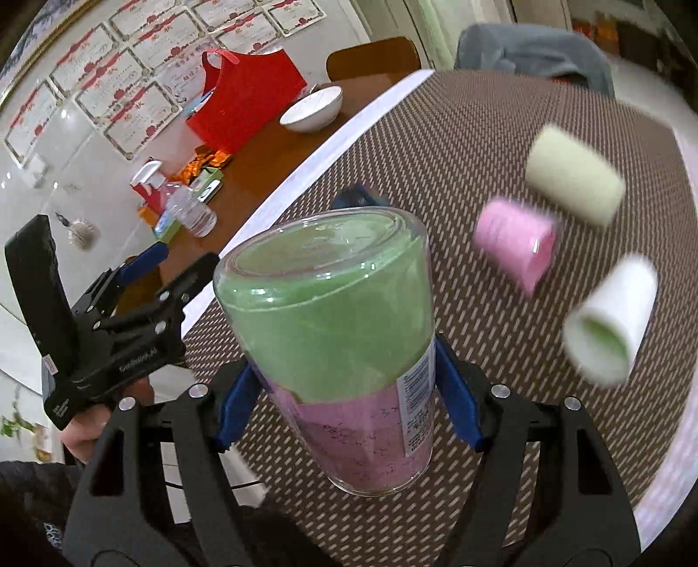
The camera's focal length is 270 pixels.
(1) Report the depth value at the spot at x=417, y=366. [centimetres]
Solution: 8.5 cm.
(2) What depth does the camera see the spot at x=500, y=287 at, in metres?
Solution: 0.223 m.
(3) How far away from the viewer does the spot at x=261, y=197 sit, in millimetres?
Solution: 501 mm.
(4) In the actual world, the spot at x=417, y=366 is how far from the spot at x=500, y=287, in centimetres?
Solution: 18.2 cm.
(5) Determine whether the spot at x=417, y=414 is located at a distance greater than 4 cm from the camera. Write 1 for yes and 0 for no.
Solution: 1
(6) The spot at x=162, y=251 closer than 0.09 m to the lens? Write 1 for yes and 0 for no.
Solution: 0
